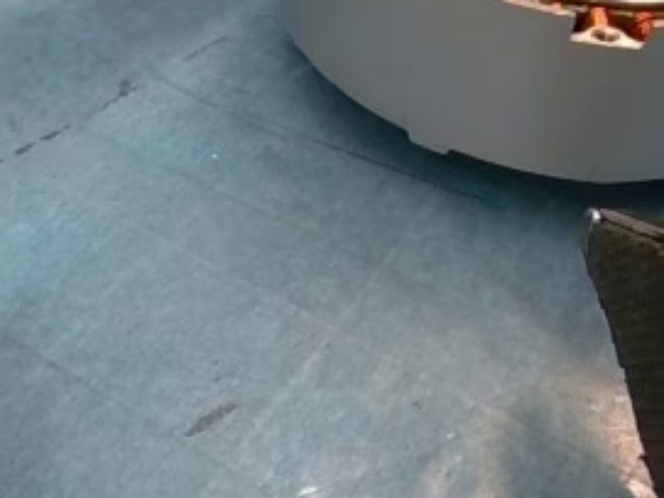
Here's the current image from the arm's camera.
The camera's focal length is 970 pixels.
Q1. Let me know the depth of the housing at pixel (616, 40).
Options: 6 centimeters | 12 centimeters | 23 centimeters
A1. 12 centimeters

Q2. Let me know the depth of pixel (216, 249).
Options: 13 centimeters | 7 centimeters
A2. 13 centimeters

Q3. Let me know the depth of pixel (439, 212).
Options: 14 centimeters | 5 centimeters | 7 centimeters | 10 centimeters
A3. 14 centimeters

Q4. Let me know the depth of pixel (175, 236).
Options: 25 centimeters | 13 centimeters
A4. 13 centimeters

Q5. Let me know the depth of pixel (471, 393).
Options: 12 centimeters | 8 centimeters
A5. 12 centimeters

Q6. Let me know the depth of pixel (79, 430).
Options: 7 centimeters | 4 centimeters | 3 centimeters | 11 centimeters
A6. 11 centimeters

